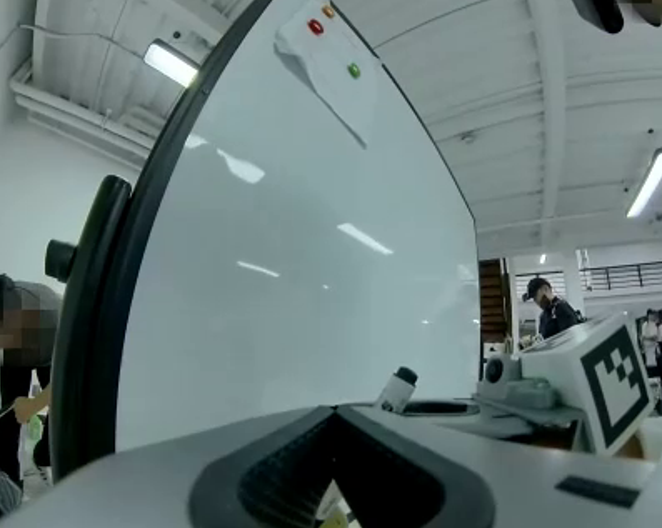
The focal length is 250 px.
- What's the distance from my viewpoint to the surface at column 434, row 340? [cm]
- 34.9 centimetres
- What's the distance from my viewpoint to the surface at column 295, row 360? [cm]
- 16.7 centimetres
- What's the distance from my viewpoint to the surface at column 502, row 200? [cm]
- 135.9 centimetres
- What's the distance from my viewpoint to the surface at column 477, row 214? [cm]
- 151.6 centimetres
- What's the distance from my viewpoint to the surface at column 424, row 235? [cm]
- 35.2 centimetres
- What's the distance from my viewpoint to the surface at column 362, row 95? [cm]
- 27.1 centimetres
